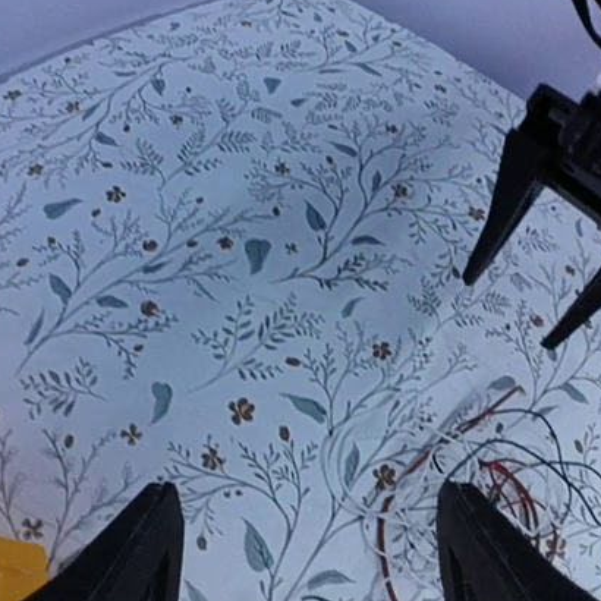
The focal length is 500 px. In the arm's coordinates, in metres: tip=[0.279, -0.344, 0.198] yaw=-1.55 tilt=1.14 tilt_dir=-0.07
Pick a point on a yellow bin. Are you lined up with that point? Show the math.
Yellow bin: pixel (6, 569)
Spot straight below the gripper: (243, 565)
Gap right in the image ≈ -0.115 m
Gap up in the image ≈ -0.023 m
Image right, in the arm's axes = (cos(yaw), sin(yaw)) = (cos(-1.55), sin(-1.55)) = (0.021, -1.000)
Image up, in the arm's axes = (-sin(yaw), cos(yaw)) = (1.000, 0.021)
Move = gap right × image right + gap up × image up = -0.115 × (0.021, -1.000) + (-0.023) × (1.000, 0.021) = (-0.025, 0.115) m
Target = tip + move = (0.279, -0.344) + (-0.025, 0.115) = (0.254, -0.229) m
Length of the move = √((-0.025)² + 0.115²) = 0.118 m
Lined up (within 0.02 m)? 0.118 ≥ 0.02, so no
